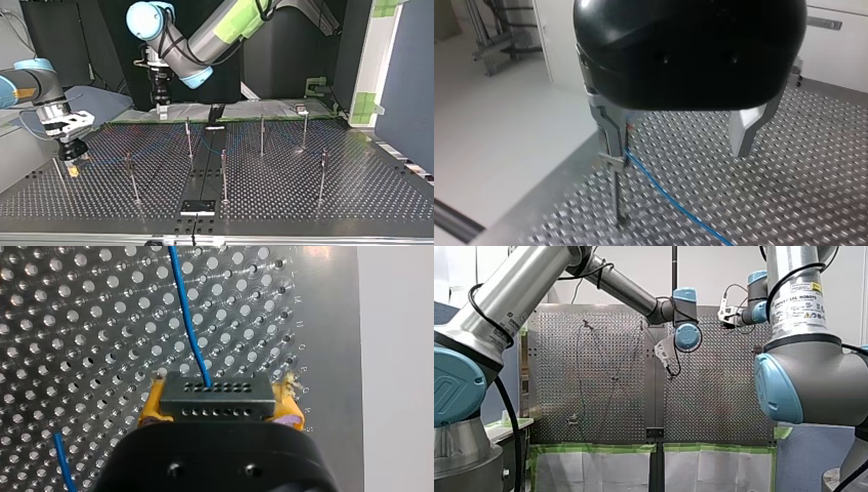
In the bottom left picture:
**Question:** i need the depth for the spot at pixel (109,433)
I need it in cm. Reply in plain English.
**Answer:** Seen from the camera, the spot at pixel (109,433) lies at a depth of 28.9 cm.

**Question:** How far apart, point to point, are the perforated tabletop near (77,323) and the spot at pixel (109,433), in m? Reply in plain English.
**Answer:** The segment joining the perforated tabletop near (77,323) and the spot at pixel (109,433) has a length of 0.105 m.

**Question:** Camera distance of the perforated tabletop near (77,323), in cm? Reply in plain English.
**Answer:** From the lens, the perforated tabletop near (77,323) is about 25.6 cm away.

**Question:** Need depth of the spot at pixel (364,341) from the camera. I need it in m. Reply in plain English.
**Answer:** Along the camera's viewing axis, the spot at pixel (364,341) is 0.265 m out.

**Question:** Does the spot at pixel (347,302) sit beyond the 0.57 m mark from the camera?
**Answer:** No

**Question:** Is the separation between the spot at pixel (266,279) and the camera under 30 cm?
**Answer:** Yes

